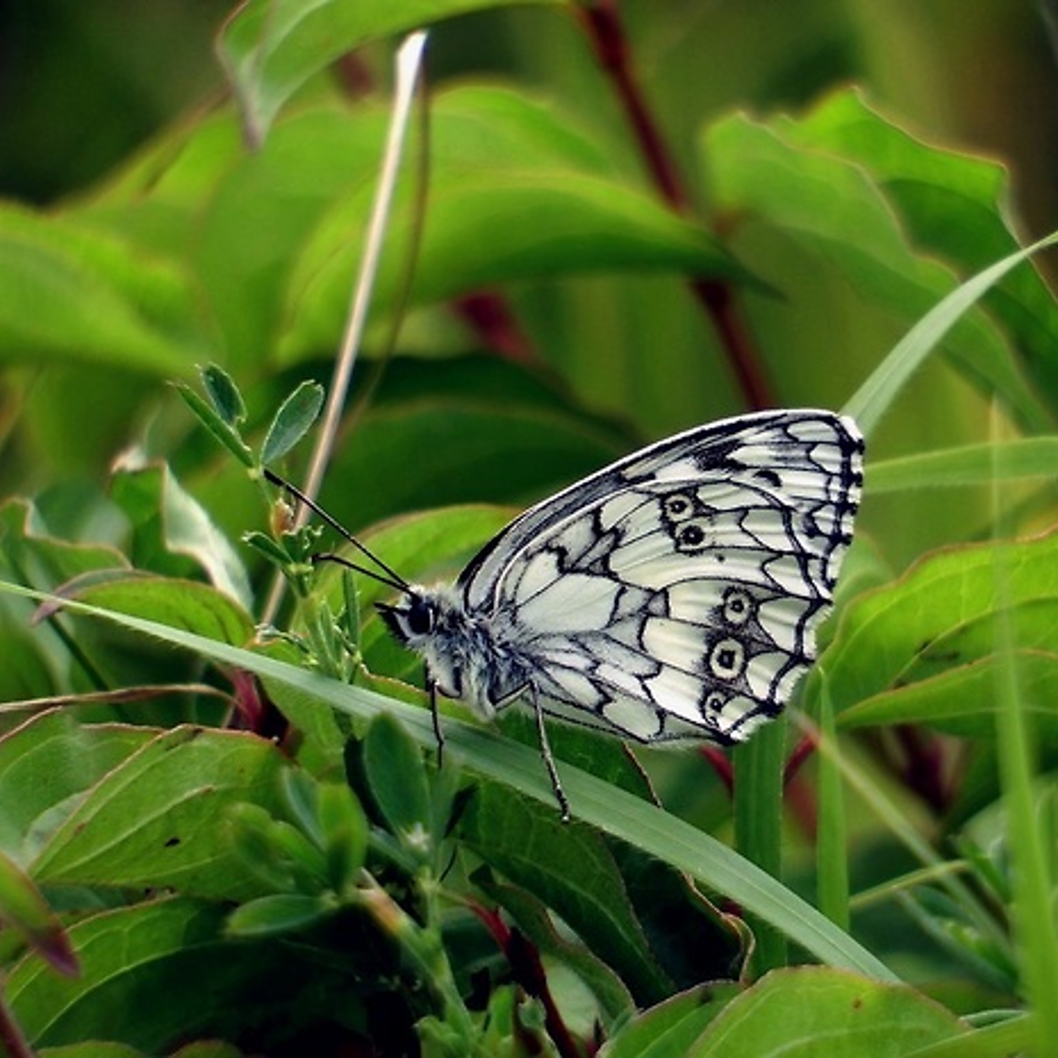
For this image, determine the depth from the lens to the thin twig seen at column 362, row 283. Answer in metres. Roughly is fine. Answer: 0.18 m
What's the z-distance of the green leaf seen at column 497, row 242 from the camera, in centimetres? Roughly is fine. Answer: 20 cm
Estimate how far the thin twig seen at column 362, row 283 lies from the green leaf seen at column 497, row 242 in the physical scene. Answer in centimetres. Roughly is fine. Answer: 2 cm
